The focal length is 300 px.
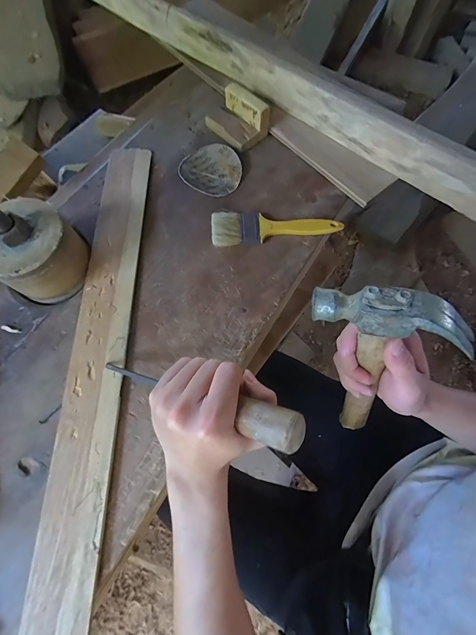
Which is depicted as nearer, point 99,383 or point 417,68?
point 99,383

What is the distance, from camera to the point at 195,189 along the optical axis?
423mm

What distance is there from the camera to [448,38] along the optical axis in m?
1.362

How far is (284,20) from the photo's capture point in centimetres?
156.2

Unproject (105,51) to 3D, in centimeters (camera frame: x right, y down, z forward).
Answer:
(-55.9, -111.9, 126.5)

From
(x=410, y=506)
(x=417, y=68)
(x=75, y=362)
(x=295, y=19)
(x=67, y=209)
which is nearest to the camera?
(x=75, y=362)

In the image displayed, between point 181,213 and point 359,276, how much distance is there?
955mm

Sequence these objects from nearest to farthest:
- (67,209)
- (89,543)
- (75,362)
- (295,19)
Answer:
(89,543), (75,362), (67,209), (295,19)

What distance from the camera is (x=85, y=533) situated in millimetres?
299

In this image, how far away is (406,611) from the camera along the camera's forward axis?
274mm

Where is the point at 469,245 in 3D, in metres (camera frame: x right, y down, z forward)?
(0.879, -0.275, 1.143)

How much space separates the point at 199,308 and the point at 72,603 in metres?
0.313

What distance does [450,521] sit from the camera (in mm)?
307

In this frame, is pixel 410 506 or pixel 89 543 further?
pixel 410 506

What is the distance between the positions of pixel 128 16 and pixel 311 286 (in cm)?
57.0

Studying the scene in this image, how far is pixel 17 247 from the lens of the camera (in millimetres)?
328

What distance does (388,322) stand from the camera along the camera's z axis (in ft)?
0.738

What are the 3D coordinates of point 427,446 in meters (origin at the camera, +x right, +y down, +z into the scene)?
(0.295, 0.201, 0.466)

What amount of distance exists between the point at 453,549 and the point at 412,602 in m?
0.061

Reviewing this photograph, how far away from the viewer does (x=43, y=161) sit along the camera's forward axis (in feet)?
1.606

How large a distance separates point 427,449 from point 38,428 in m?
0.539

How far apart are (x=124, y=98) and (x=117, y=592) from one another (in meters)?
1.997

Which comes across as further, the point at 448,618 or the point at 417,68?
the point at 417,68
